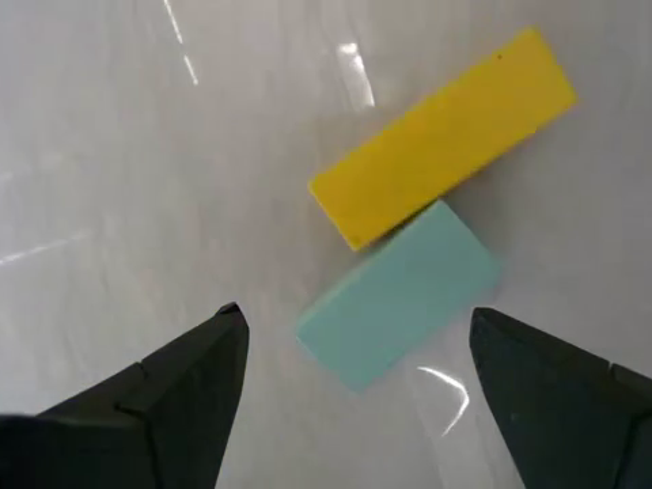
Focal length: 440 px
The yellow bar located at (443, 136) — depth? Round it. 13 centimeters
how far between the teal-mint bar located at (398, 311) and the yellow bar located at (443, 136)
Round it. 6 centimeters
Work out how far the spot at (90, 253) is from the spot at (306, 109). Round it. 9 centimeters
Straight-line distance, the spot at (242, 110) to the spot at (462, 451)? Round it. 15 centimeters
Estimate the camera's range to the teal-mint bar located at (398, 311). Round it. 14 centimeters
